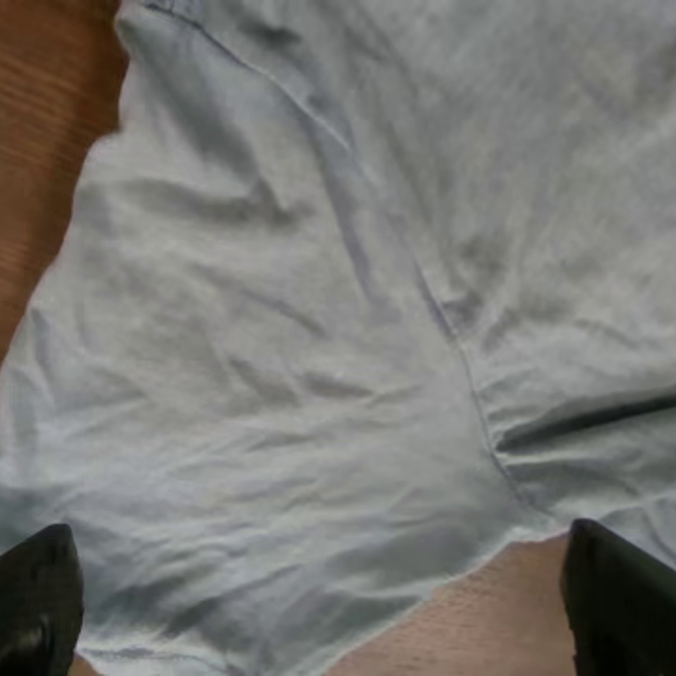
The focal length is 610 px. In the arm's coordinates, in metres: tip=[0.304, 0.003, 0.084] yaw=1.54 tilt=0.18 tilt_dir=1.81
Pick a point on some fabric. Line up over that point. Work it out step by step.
Fabric: at (481, 290)
Going straight down, the gripper lands at: (268, 327)
Error right in the image ≈ 0.066 m
Error up in the image ≈ 0.008 m
Image right, in the arm's axes = (cos(yaw), sin(yaw)) = (cos(1.54), sin(1.54)) = (0.031, 1.000)
Image up, in the arm's axes = (-sin(yaw), cos(yaw)) = (-1.000, 0.031)
Move = error right × image right + error up × image up = 0.066 × (0.031, 1.000) + 0.008 × (-1.000, 0.031) = (-0.006, 0.066) m
Goal = tip + move = (0.304, 0.003) + (-0.006, 0.066) = (0.298, 0.069) m
Length of the move = √((-0.006)² + 0.066²) = 0.066 m
Lined up before moving (within 0.02 m)? 0.066 ≥ 0.02, so no
